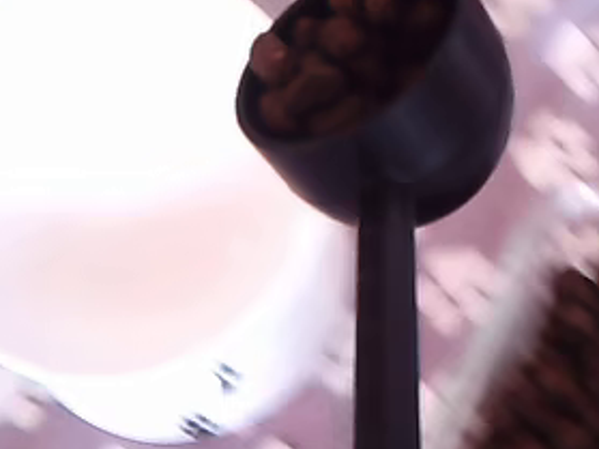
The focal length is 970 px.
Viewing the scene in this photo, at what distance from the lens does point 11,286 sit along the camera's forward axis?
0.30 meters

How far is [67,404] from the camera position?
1.111ft

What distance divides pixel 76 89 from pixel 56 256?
0.176ft

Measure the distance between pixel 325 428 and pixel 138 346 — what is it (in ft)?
0.23

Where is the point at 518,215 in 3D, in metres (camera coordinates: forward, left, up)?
(0.342, -0.078, 0.003)

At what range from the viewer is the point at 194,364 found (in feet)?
0.91

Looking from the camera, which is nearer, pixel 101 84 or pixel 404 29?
pixel 404 29

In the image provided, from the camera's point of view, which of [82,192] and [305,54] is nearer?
[305,54]

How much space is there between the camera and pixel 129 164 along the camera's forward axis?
331mm

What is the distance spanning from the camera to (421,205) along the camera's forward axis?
0.16 m

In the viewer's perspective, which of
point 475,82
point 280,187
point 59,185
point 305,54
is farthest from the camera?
point 59,185

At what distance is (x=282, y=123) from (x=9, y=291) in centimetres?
16.2

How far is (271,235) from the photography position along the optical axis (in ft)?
0.96

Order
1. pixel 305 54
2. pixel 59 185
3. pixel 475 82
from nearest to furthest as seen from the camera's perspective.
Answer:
pixel 475 82, pixel 305 54, pixel 59 185

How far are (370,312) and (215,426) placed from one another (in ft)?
0.64

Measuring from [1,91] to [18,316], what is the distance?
7.2cm

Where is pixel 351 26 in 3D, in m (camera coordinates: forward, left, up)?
(0.175, -0.009, 0.034)

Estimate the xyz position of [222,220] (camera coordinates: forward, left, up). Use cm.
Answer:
(31.1, 2.4, 0.1)

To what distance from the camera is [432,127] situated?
0.497 feet

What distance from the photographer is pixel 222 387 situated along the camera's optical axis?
30.7cm

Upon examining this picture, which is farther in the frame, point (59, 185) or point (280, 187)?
point (59, 185)

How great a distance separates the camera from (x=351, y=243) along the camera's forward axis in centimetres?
35.0

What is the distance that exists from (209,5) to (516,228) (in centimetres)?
12.8
